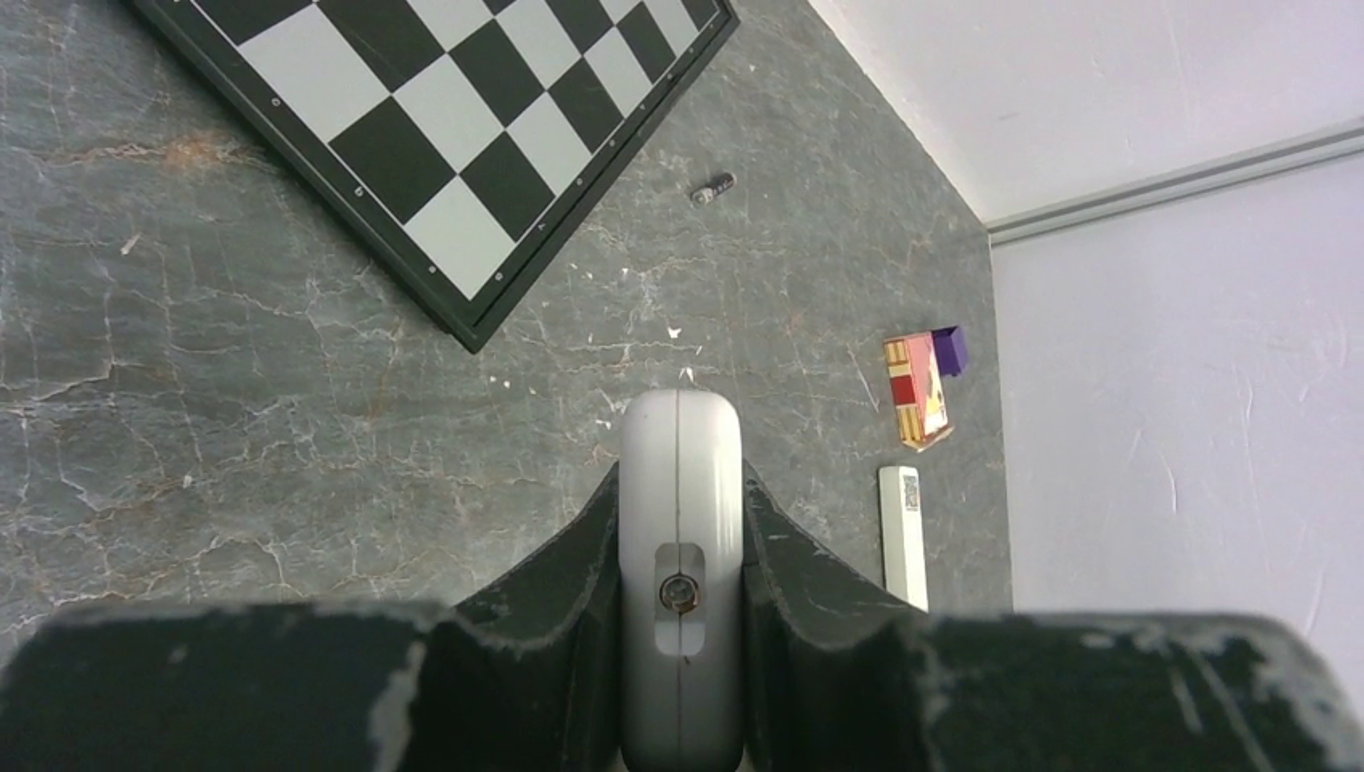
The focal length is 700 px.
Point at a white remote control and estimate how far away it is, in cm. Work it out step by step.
Position in the image: (681, 531)
Opposite edges: (621, 580), (740, 580)
Apparent size = 740 − 621 = 119 px
Real size ≈ 1.5 cm
Depth = focal length × real size / apparent size = 700 × 1.5 / 119 = 8.8 cm
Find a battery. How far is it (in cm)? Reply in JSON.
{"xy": [713, 190], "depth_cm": 42.9}
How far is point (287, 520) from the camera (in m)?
0.228
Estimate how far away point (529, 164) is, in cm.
30.1
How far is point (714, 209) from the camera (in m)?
0.439
